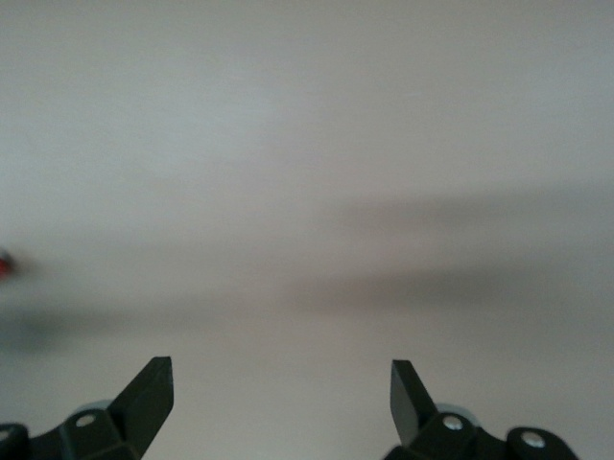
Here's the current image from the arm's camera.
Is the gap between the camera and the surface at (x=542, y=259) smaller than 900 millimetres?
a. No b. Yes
b. Yes
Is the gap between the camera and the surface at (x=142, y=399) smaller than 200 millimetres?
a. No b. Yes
b. Yes
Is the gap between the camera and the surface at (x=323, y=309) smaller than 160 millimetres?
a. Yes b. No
b. No
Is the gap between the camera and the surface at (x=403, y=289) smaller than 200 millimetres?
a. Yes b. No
b. No
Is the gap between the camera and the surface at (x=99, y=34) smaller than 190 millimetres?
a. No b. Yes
a. No
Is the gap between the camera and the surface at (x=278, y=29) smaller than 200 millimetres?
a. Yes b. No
b. No
